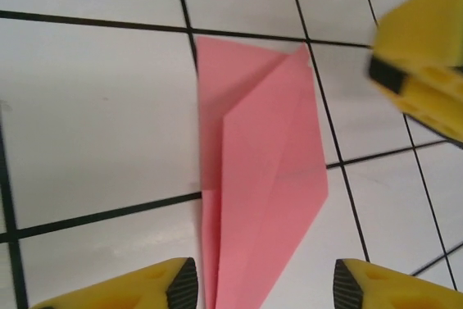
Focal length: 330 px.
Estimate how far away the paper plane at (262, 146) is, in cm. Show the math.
Physical size ~ 16.2 cm
Endpoints: (260, 48), (266, 297)
Size in pixels = sqrt((266 - 260)**2 + (297 - 48)**2) = 249 px
Depth = focal length * physical size / size in pixels = 330 * 16.2 / 249 = 21.5 cm
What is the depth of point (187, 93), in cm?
18.9
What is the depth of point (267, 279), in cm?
18.9
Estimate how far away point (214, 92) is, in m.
0.199
